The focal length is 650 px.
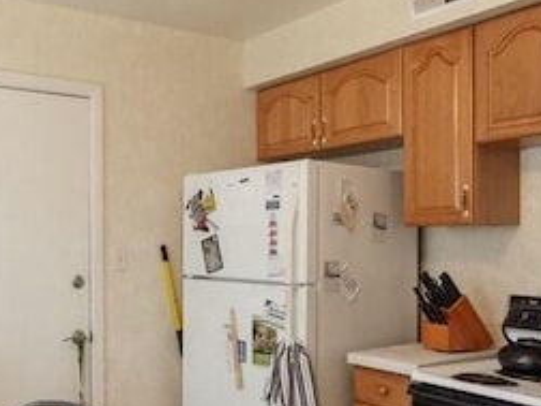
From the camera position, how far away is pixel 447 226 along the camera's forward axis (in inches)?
116

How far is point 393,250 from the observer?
2.96 metres

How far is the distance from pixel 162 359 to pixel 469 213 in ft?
5.01

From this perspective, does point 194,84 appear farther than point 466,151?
Yes

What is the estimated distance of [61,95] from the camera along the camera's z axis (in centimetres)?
283

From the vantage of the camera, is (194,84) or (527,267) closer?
(527,267)

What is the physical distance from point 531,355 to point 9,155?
81.8 inches

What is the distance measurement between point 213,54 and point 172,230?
94cm

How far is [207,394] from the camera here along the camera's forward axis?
2.95m

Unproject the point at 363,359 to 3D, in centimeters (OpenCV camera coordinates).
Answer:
(33, 60, 262)

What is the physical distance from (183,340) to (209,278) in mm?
371

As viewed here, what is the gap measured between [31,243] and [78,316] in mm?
406

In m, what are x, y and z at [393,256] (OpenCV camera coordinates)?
(0.49, 0.23, 2.96)

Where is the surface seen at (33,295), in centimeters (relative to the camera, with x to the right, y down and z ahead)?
(-104, 41, 270)

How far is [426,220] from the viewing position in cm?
276

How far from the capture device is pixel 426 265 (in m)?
3.11

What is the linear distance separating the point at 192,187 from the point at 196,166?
0.29 m

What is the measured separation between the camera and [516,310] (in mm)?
2659

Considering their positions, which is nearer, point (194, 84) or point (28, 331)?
point (28, 331)

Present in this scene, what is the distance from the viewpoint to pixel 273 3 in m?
2.97

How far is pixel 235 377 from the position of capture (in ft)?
9.26
